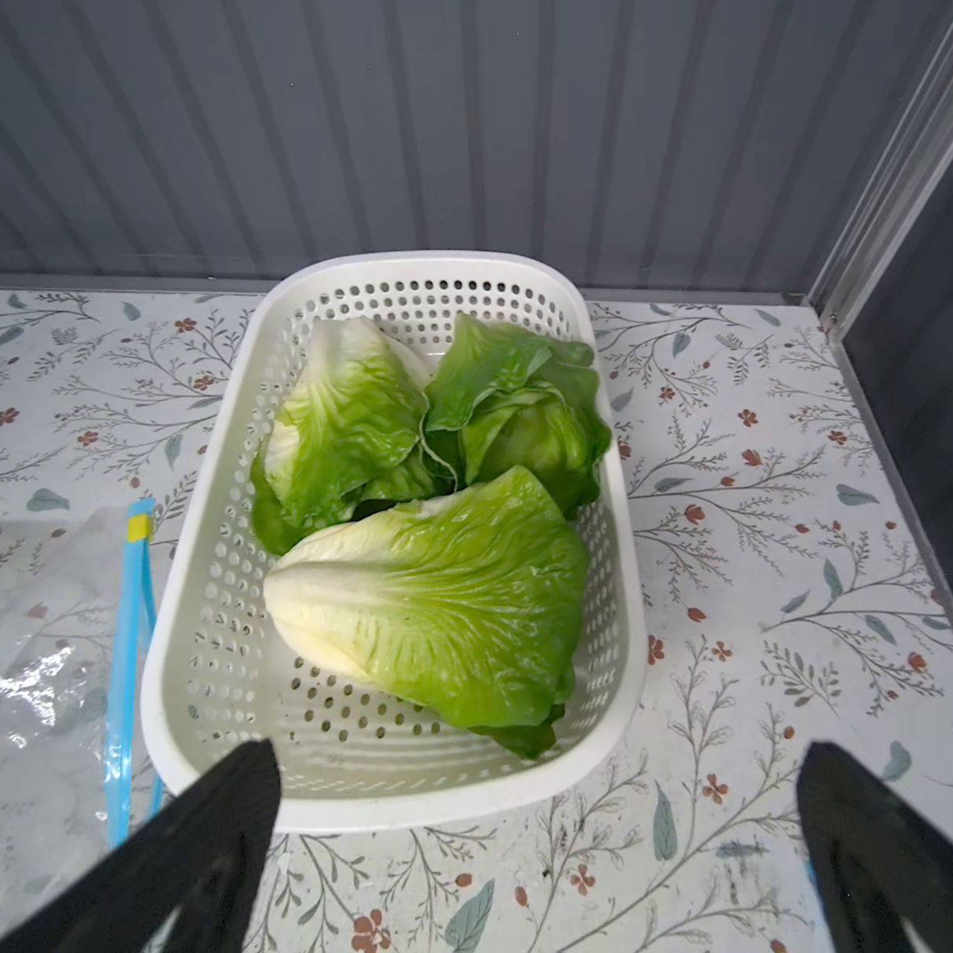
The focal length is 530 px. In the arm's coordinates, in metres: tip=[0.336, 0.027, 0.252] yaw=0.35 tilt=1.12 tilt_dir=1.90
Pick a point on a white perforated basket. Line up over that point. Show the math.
White perforated basket: pixel (432, 267)
Spot straight below the gripper: (525, 862)
Offset right in the picture ~ -0.085 m
Offset up in the picture ~ 0.348 m
Picture right, in the arm's axes = (cos(yaw), sin(yaw)) = (cos(0.35), sin(0.35)) = (0.939, 0.343)
Picture up, in the arm's axes = (-sin(yaw), cos(yaw)) = (-0.343, 0.939)
Move = offset right * picture right + offset up * picture up = -0.085 * (0.939, 0.343) + 0.348 * (-0.343, 0.939) = (-0.199, 0.298) m
Goal = tip + move = (0.336, 0.027) + (-0.199, 0.298) = (0.137, 0.325) m
Length of the move = sqrt((-0.199)**2 + 0.298**2) = 0.358 m
Lined up already (within 0.02 m)? 0.358 >= 0.02, so no
